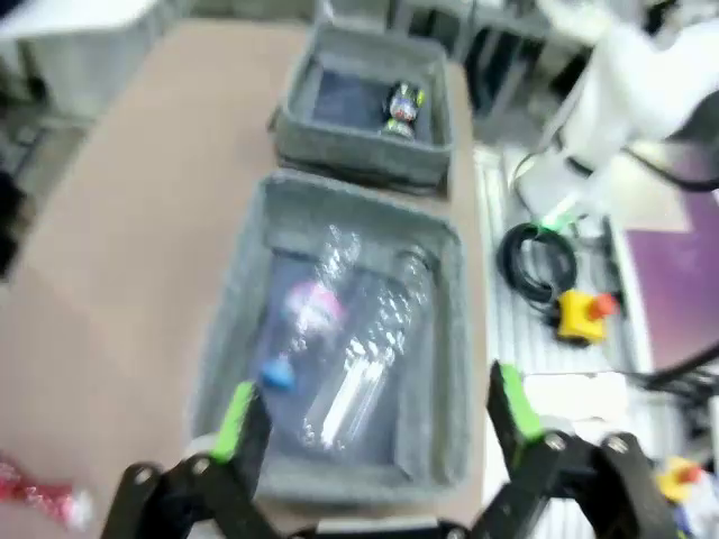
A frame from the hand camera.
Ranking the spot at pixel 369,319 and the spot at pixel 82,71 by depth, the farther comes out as the spot at pixel 82,71.
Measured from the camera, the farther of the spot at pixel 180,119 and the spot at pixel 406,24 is the spot at pixel 406,24.
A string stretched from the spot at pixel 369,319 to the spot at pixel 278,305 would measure 0.098 metres.
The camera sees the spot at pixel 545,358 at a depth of 0.611 metres.
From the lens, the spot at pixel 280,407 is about 0.374 metres away.
